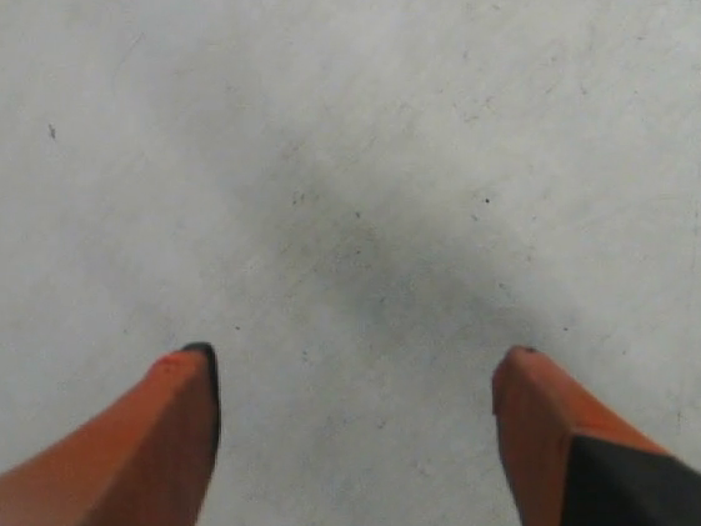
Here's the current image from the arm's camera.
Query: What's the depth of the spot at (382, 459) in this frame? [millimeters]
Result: 233 millimeters.
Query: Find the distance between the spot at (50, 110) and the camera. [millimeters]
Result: 268 millimeters.
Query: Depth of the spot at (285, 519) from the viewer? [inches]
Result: 10.1 inches.
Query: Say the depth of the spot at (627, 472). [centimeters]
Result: 7.7 centimeters.
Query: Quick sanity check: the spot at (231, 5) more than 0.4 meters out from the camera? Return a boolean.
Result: False
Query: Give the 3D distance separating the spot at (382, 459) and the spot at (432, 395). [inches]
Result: 1.3 inches.
